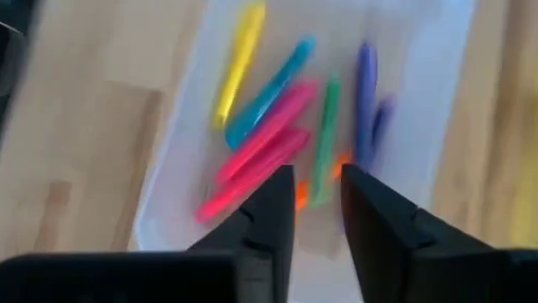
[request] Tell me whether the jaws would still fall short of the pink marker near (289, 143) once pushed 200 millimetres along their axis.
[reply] no
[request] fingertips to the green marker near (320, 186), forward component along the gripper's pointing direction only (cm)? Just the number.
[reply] 8.6
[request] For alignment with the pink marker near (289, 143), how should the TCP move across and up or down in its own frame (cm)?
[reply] 0.9 left / 3.0 down
